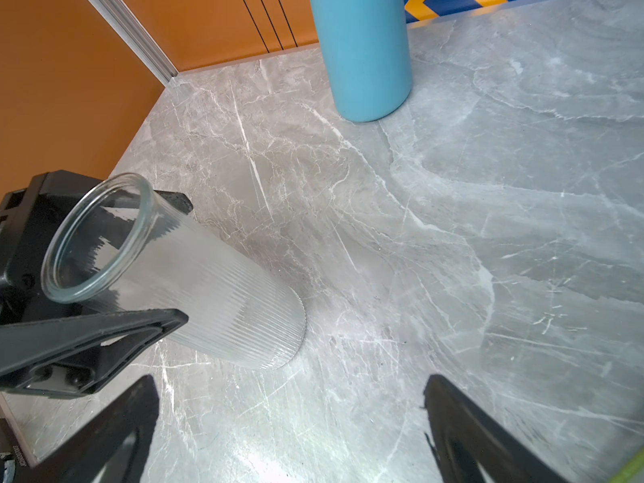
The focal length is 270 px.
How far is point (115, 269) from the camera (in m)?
0.12
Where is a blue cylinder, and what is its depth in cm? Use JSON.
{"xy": [360, 27], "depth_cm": 26.1}
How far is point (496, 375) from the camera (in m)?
0.20
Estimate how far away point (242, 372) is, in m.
0.29
